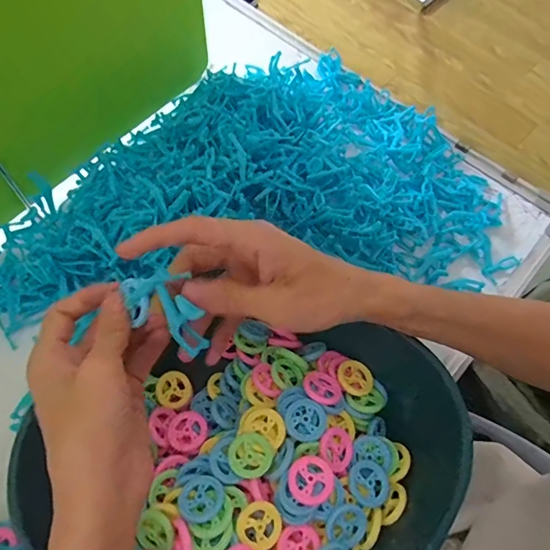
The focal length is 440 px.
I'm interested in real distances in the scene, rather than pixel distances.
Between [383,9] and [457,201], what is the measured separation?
3.825ft

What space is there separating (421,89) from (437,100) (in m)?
0.055

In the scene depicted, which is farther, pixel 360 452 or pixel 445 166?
pixel 445 166

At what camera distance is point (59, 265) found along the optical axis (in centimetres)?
40.0

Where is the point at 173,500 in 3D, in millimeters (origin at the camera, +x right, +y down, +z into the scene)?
(-67, 150, 296)

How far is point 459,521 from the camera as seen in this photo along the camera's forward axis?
0.388 m

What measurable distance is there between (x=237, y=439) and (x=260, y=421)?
2.0 centimetres

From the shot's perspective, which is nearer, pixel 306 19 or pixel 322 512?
pixel 322 512

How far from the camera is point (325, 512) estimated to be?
29.9 centimetres

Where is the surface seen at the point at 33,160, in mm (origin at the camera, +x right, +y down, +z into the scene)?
(-255, -121, 469)

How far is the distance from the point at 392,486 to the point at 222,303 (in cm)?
19.0

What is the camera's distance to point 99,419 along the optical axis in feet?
0.717

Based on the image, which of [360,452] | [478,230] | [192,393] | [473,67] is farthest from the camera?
[473,67]

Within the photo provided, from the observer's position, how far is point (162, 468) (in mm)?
318

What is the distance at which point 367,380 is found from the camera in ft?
1.160

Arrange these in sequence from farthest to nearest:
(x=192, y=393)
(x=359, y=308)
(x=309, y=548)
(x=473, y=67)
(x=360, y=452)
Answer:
1. (x=473, y=67)
2. (x=192, y=393)
3. (x=360, y=452)
4. (x=309, y=548)
5. (x=359, y=308)

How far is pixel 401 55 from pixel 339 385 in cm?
125.7

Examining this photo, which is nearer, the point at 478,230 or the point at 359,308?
the point at 359,308

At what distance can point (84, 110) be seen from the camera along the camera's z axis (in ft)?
1.531

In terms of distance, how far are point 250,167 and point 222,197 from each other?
43 mm

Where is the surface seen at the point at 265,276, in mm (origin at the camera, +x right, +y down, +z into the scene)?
(-6, 1, 263)

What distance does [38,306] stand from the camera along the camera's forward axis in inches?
15.65

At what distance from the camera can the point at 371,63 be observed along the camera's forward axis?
1324 mm
